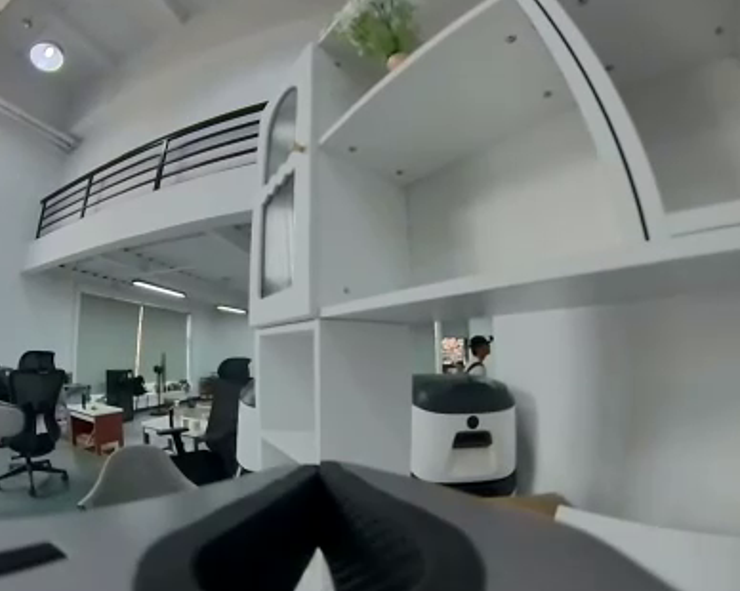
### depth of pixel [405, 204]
Maybe 25.5 in.

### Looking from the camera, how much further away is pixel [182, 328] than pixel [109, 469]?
By about 165.6 in.

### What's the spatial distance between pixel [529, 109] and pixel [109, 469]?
Looks like 65.4 in.

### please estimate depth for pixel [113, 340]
158.9 in.

